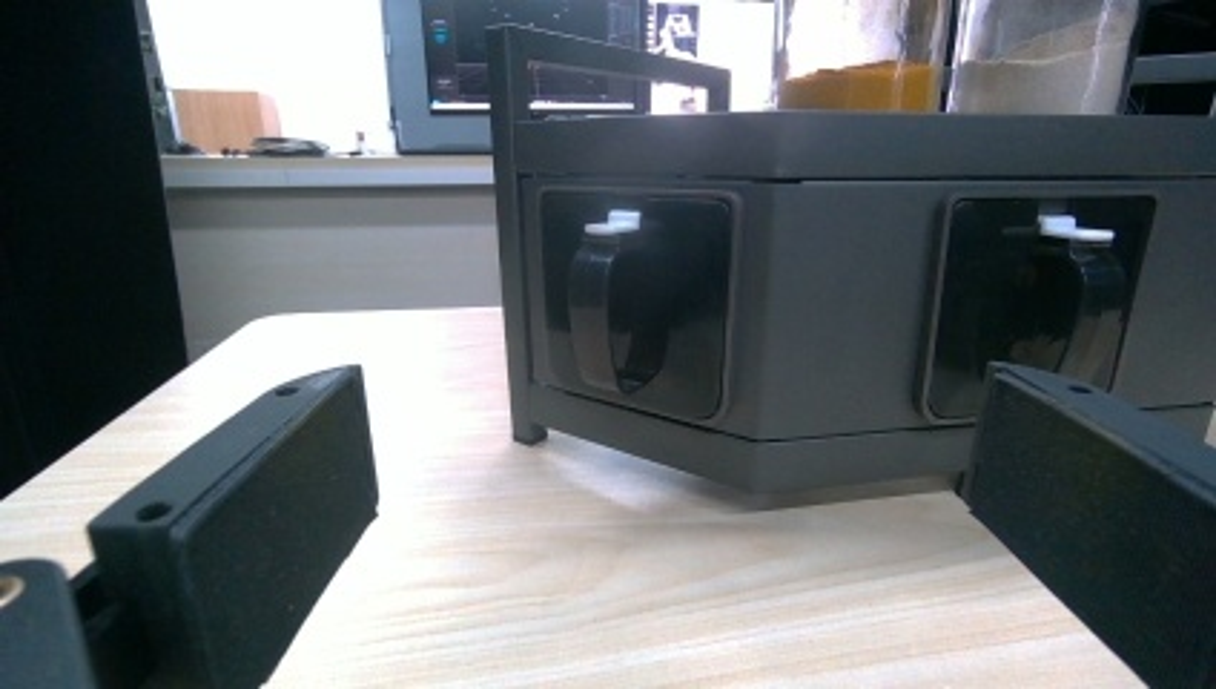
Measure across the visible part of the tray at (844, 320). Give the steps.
Actual size ≈ 15.5 cm
Opposite edges: (816, 490), (865, 112)
Size in the image = √((865 − 816)² + (490 − 112)²) = 381 px
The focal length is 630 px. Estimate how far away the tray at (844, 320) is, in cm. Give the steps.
Depth = focal length × actual size ÷ size in the image = 630 × 15.5 ÷ 381 = 25.6 cm
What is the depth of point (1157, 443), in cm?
7.6
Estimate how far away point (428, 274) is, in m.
1.59
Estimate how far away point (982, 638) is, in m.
0.20
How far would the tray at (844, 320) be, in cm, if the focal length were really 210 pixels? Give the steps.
Depth = focal length × actual size ÷ size in the image = 210 × 15.5 ÷ 381 = 8.5 cm
